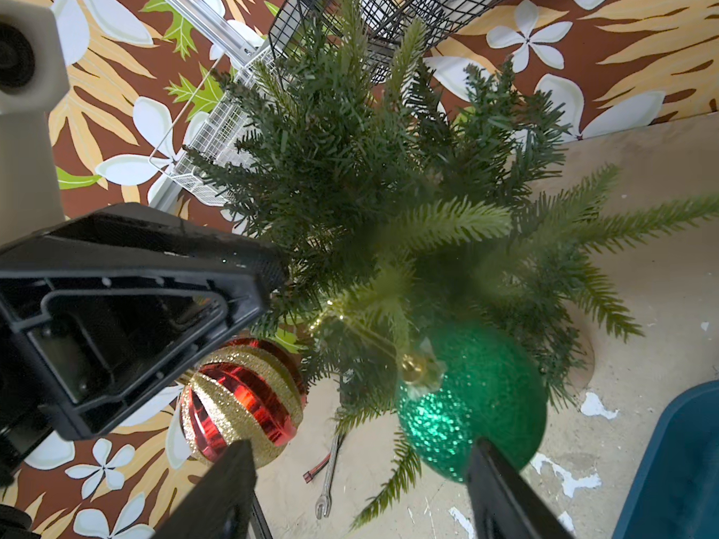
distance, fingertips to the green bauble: 1.9 inches
